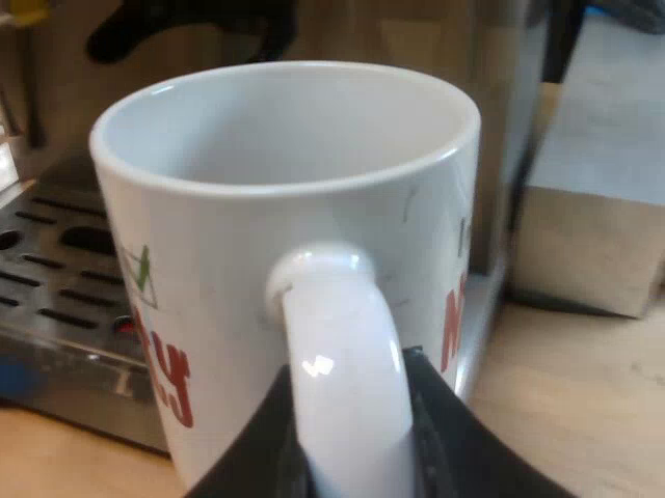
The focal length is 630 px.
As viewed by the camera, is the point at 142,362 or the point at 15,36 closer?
the point at 142,362

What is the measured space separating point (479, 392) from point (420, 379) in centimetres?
25.7

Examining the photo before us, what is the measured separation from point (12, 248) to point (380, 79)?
29.4 centimetres

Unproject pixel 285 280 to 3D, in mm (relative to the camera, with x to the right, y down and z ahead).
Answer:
(-9, 3, 104)

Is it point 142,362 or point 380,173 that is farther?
point 142,362

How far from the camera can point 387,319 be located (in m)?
0.09

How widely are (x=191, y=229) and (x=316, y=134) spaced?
0.229 feet

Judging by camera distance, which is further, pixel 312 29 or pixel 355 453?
pixel 312 29

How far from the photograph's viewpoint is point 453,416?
0.09 meters

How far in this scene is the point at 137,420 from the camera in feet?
0.96

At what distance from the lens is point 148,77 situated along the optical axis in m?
0.33

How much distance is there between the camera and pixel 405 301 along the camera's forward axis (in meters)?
0.13

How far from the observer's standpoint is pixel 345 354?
8.7cm

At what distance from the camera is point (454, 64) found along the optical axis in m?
0.27

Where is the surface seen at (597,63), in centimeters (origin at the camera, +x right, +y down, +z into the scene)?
(18.3, -14.1, 45.8)

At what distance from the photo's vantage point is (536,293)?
1.238 feet

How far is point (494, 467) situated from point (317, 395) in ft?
0.08

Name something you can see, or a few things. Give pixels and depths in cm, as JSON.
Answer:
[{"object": "mug handle", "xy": [343, 353], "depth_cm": 8.7}]
